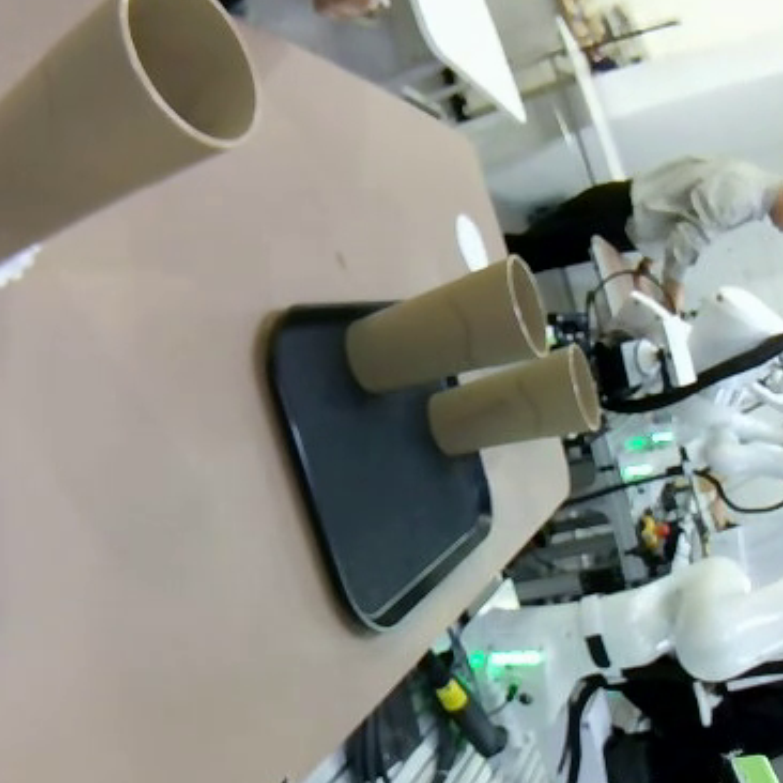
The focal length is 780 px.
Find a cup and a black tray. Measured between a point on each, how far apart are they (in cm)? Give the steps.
Cup: at (482, 319), depth ≈ 59.3 cm
Black tray: at (396, 508), depth ≈ 68.0 cm
Gap in the image plane ≈ 16.3 cm
Depth gap = 68.0 - 59.3 = 8.7 cm
Distance = √(gap in the image plane² + depth gap²) = √(16.3² + 8.7²) = 18.5 cm
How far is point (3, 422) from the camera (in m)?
0.33
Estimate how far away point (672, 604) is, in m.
1.05
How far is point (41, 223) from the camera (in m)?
0.29
